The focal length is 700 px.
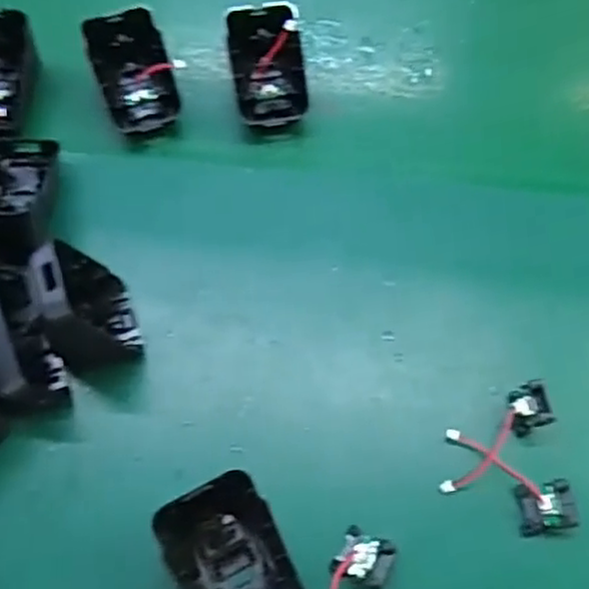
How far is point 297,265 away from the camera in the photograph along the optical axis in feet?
1.210

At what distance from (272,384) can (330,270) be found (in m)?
0.068

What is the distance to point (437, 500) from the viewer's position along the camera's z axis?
0.321 meters

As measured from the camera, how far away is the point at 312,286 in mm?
362

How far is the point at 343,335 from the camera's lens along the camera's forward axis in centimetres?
34.9

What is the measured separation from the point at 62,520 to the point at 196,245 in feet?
0.488

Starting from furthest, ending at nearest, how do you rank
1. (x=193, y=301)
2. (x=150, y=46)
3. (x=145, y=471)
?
(x=150, y=46) → (x=193, y=301) → (x=145, y=471)

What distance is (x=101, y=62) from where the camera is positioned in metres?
0.405

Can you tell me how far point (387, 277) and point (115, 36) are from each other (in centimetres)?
21.1

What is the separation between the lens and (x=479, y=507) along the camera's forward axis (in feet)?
1.047

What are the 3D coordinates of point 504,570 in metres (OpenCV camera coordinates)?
(0.092, 0.121, 0.310)

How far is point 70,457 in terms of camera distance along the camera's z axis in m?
0.330

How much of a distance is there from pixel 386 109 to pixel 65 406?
0.814ft

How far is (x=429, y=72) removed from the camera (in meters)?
0.440

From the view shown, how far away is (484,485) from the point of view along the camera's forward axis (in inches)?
12.64

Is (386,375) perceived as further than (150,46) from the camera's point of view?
No

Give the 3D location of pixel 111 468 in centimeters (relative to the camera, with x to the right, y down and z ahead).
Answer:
(-8.4, 8.0, 32.8)

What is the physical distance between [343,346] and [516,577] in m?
0.129

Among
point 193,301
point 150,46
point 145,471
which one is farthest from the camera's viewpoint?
point 150,46

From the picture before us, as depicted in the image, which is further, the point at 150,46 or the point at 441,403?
the point at 150,46

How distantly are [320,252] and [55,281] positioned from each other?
13.8cm

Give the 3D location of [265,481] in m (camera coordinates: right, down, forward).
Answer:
(-0.013, 0.086, 0.326)

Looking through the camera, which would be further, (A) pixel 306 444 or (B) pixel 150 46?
(B) pixel 150 46
